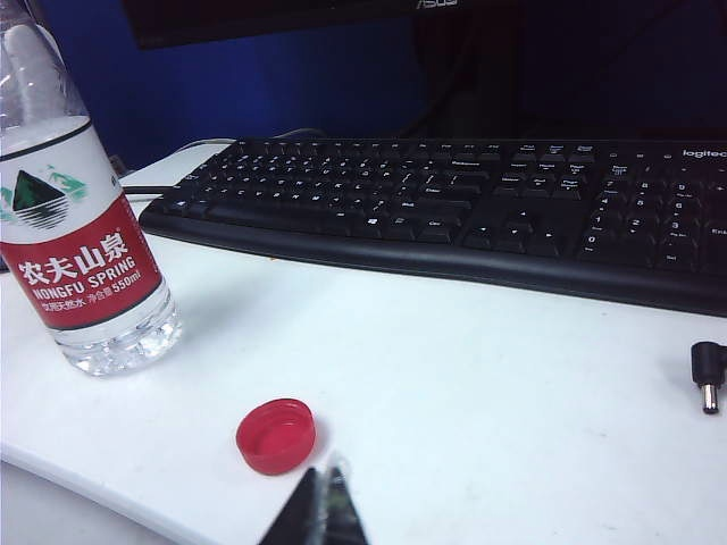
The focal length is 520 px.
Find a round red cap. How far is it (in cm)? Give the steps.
Location: (276, 434)
Endpoints: (262, 406), (293, 467)
Apparent size = sqrt((293 - 262)^2 + (467 - 406)^2) = 68 px
Actual size: about 3.1 cm
Distance from the camera = focal length * actual size / apparent size = 520 * 3.1 / 68 = 23.7 cm
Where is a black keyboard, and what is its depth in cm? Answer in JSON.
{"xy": [602, 220], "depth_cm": 29.7}
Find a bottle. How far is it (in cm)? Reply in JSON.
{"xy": [74, 249], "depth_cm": 24.1}
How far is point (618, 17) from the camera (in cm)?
42.4
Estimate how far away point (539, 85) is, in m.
0.48
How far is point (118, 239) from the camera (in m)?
0.25
